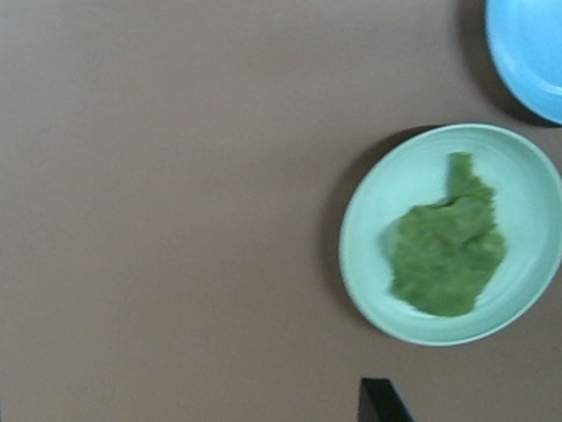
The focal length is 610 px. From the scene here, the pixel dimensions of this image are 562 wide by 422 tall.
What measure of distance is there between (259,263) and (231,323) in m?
0.061

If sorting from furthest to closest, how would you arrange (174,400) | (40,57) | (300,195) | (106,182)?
(174,400), (300,195), (106,182), (40,57)

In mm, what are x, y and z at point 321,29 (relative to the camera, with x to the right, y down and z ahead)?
(31, -144, 484)

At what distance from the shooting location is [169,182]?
497mm

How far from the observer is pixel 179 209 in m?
0.506

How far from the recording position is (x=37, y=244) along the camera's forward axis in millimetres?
491

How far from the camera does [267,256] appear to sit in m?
0.533

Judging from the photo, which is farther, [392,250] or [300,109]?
[392,250]

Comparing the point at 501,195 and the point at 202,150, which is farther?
the point at 501,195

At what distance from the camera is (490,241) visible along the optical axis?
547 mm

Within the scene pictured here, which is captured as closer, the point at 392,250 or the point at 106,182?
the point at 106,182

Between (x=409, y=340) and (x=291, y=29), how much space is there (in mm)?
283

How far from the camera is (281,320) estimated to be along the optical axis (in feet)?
1.817

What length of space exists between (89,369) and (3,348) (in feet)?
0.247

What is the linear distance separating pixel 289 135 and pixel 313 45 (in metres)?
0.075

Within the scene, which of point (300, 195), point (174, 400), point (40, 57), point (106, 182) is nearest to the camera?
point (40, 57)

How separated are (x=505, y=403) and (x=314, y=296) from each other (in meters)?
0.229

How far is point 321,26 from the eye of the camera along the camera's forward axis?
48.4cm

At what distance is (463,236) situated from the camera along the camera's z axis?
1.770ft

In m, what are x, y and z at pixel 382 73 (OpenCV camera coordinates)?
(0.082, -0.113, 0.505)

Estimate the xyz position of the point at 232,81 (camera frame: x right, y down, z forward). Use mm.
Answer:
(-39, -103, 483)

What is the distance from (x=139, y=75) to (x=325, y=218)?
19.8cm

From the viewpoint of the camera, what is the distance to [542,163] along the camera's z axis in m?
0.524
